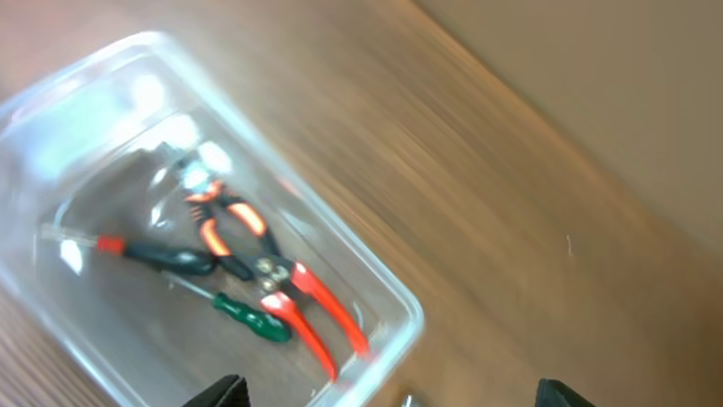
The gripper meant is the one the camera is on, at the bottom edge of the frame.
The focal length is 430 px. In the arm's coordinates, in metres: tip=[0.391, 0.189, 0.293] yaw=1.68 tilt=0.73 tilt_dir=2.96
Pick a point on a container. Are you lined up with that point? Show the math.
Container: at (66, 174)
Spot straight below the gripper: (304, 363)
Offset right in the picture ≈ -0.217 m
Offset up in the picture ≈ 0.158 m
Picture right, in the arm's axes = (cos(yaw), sin(yaw)) = (cos(1.68), sin(1.68)) = (-0.109, 0.994)
Picture up, in the arm's axes = (-sin(yaw), cos(yaw)) = (-0.994, -0.109)
Move = offset right × picture right + offset up × picture up = -0.217 × (-0.109, 0.994) + 0.158 × (-0.994, -0.109) = (-0.133, -0.233) m
New position = tip + move = (0.391, 0.189) + (-0.133, -0.233) = (0.258, -0.044) m
Distance to move = √((-0.133)² + (-0.233)²) = 0.268 m
Lined up (within 0.02 m)? 0.268 ≥ 0.02, so no
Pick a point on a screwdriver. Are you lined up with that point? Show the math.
Screwdriver: at (187, 260)
Spot straight below the gripper: (304, 363)
Offset right in the picture ≈ -0.106 m
Offset up in the picture ≈ 0.085 m
Picture right, in the arm's axes = (cos(yaw), sin(yaw)) = (cos(1.68), sin(1.68)) = (-0.109, 0.994)
Picture up, in the arm's axes = (-sin(yaw), cos(yaw)) = (-0.994, -0.109)
Move = offset right × picture right + offset up × picture up = -0.106 × (-0.109, 0.994) + 0.085 × (-0.994, -0.109) = (-0.073, -0.115) m
New position = tip + move = (0.391, 0.189) + (-0.073, -0.115) = (0.318, 0.074) m
Distance to move = √((-0.073)² + (-0.115)²) = 0.136 m
Lined up (within 0.02 m)? 0.136 ≥ 0.02, so no
